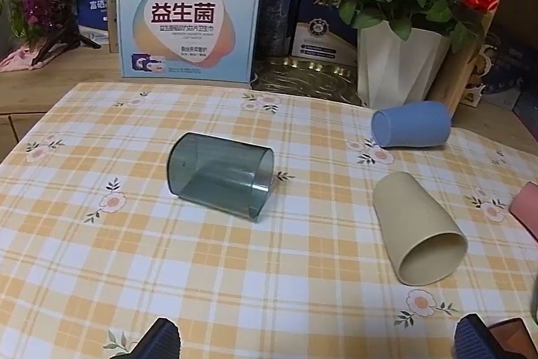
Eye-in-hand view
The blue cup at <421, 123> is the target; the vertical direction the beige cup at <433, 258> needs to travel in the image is up.
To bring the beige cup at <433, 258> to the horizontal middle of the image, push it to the left.
